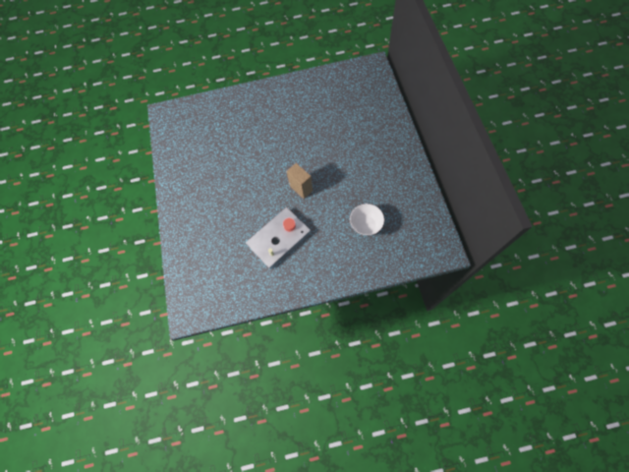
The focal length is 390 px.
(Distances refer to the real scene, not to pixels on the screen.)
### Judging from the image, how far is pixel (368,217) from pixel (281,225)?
248 mm

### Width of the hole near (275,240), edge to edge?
26 mm

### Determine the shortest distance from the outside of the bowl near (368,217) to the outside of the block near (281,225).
115 mm

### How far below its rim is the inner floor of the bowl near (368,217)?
40 mm

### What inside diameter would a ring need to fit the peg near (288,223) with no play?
34 mm

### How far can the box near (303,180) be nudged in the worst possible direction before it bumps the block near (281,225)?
60 mm

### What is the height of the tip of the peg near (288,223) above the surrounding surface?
21 mm

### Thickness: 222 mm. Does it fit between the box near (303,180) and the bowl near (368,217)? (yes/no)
no

